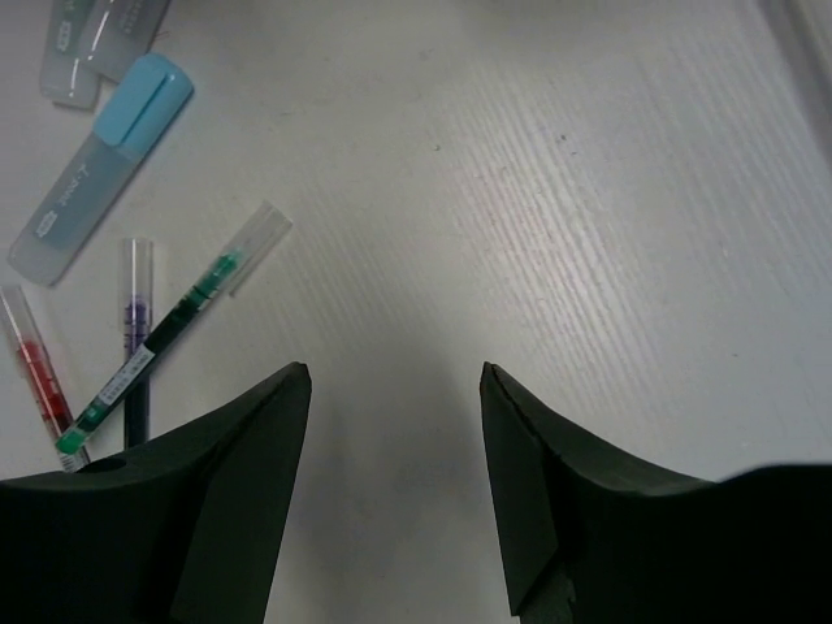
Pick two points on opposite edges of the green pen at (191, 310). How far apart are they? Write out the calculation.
True size ≈ 14.3 cm
Edge pixels: (66, 452), (279, 212)
Apparent size = √((279 − 66)² + (452 − 212)²) = 321 px
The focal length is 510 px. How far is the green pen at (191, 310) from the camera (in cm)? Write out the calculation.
Depth = focal length × true size / apparent size = 510 × 14.3 / 321 = 22.7 cm
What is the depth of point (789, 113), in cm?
20.8
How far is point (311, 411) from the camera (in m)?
0.231
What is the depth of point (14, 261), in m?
0.230
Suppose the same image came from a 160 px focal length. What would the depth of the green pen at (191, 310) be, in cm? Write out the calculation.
Depth = focal length × true size / apparent size = 160 × 14.3 / 321 = 7.1 cm
